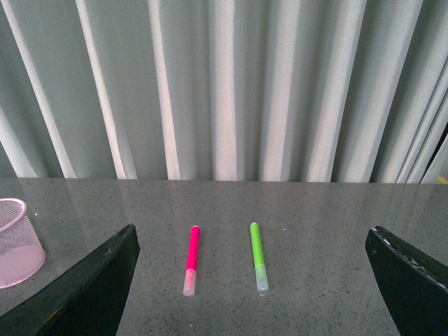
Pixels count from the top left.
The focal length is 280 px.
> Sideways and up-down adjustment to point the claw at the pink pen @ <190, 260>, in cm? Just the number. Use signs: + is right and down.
[-6.1, 26.7]
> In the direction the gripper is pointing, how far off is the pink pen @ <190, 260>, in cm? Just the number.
23.1
